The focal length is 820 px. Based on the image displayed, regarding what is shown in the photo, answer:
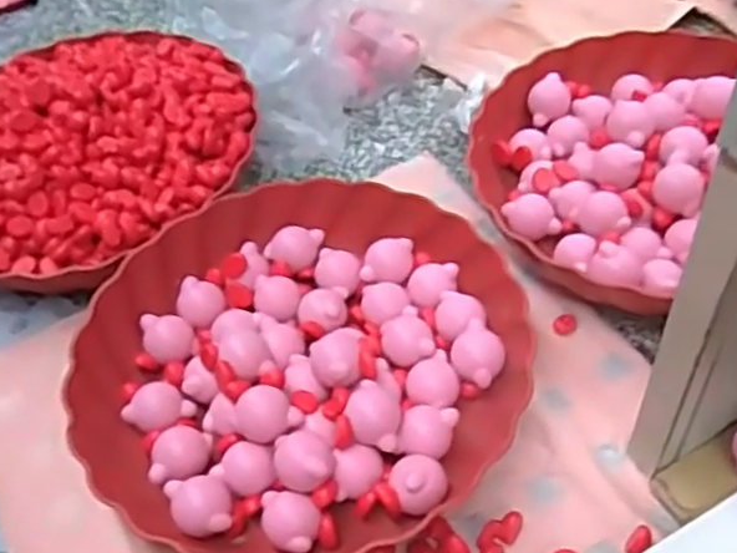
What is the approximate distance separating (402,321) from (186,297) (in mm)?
133

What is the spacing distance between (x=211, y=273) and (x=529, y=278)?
7.69 inches

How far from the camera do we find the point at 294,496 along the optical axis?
40.3cm

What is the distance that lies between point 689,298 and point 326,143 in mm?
324

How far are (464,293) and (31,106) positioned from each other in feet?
1.02

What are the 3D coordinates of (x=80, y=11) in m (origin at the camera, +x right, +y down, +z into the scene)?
(-0.262, -0.240, 0.764)

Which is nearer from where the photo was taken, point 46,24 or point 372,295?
point 372,295

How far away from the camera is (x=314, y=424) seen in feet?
1.40

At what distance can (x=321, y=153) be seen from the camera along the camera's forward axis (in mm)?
595

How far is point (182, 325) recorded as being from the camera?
490mm

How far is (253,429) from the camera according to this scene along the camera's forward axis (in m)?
0.42

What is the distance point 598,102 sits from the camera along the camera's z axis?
0.58 metres

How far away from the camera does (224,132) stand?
0.56 m

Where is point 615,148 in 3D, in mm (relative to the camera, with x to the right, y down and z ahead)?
(154, -79, 511)

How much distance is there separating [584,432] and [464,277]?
0.12m

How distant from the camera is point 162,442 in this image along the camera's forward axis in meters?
0.43

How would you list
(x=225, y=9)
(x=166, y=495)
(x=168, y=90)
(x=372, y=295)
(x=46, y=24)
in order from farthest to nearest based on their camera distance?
(x=46, y=24)
(x=225, y=9)
(x=168, y=90)
(x=372, y=295)
(x=166, y=495)

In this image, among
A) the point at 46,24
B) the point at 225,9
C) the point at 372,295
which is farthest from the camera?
the point at 46,24

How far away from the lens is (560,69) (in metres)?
0.59

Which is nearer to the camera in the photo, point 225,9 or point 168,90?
point 168,90

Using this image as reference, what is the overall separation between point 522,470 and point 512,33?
1.244ft

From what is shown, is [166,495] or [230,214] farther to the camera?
[230,214]

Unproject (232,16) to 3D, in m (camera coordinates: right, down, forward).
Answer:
(-0.105, -0.201, 0.649)
